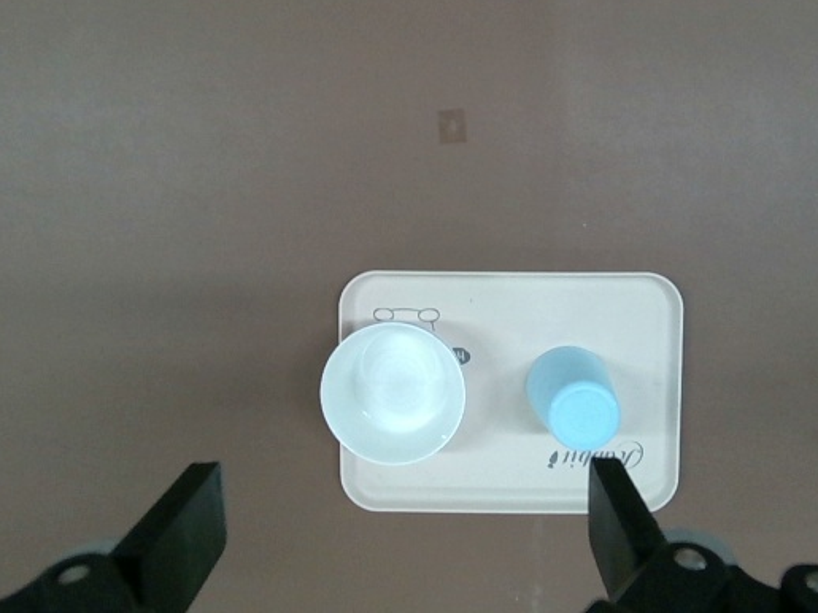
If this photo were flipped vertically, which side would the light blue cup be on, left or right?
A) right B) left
A)
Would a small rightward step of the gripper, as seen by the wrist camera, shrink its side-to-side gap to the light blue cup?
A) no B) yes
B)
